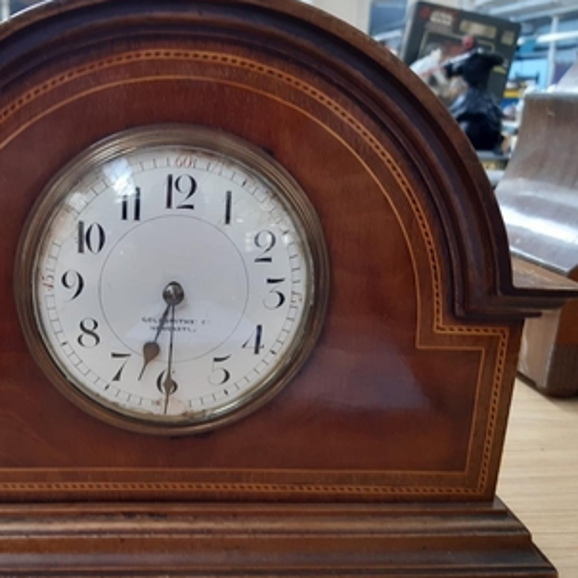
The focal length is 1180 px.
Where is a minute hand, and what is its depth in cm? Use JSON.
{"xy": [171, 360], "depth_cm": 37.9}
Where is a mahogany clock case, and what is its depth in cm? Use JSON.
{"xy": [232, 481], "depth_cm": 38.7}
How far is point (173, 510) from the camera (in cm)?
38.5
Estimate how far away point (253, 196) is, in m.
0.36
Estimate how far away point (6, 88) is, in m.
0.36
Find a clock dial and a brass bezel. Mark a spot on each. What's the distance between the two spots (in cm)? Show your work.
Clock dial: at (171, 280), depth ≈ 37.0 cm
Brass bezel: at (200, 144), depth ≈ 36.0 cm
Offset in the image plane ≈ 4.2 cm
Depth offset = 37.0 - 36.0 = 1.0 cm
Distance = sqrt(offset in the image plane^2 + depth offset^2) = sqrt(4.2^2 + 1.0^2) = 4.3 cm
